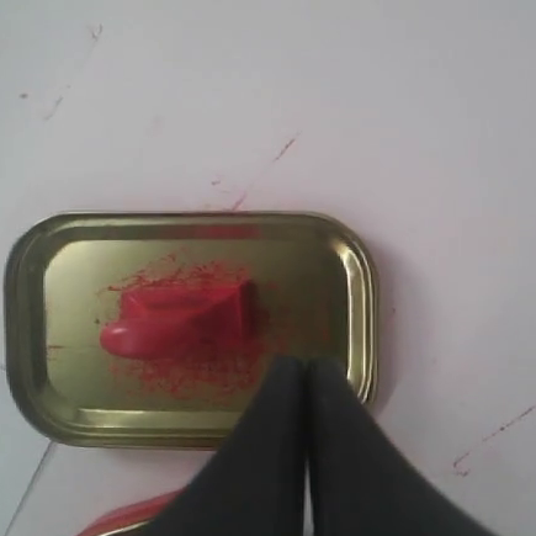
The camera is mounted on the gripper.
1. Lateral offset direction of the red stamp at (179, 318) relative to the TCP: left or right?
Left.
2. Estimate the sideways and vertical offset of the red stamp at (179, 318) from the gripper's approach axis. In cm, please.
Left 4.2 centimeters, down 2.3 centimeters.
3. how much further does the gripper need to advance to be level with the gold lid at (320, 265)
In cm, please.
Around 10.1 centimeters.
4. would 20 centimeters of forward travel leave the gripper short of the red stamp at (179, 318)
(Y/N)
N.
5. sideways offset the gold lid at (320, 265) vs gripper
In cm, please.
Right 0.9 centimeters.
